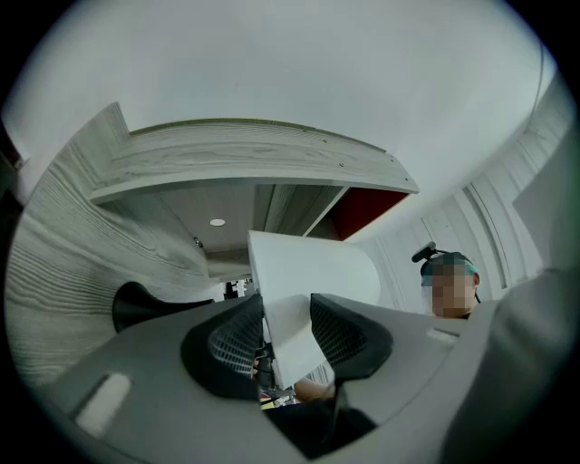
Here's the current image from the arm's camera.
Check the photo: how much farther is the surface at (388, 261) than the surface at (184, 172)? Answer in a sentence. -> The surface at (388, 261) is 1768 mm farther back.
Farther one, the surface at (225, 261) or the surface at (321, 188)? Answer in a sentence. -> My answer is the surface at (225, 261).
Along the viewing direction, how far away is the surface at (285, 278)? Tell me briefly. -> Close to 112 mm.
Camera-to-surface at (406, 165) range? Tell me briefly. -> About 377 mm from the camera.
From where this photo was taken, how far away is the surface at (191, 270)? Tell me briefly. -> Estimated at 405 mm.
